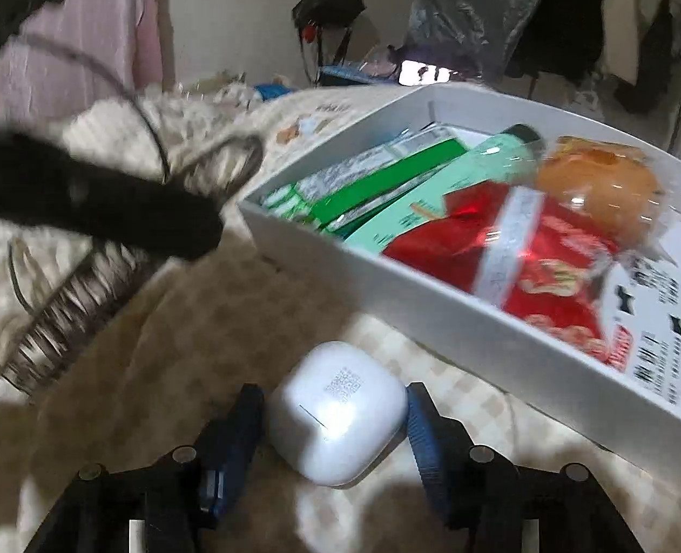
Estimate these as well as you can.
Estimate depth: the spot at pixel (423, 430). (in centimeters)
9 cm
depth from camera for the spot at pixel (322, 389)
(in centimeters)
10 cm
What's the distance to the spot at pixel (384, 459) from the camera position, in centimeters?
9 cm
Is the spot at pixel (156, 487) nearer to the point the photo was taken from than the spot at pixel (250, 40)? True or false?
True
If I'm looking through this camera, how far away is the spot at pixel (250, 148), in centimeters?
31 cm
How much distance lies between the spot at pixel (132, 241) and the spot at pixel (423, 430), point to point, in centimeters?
9 cm
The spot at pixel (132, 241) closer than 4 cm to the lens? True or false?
False
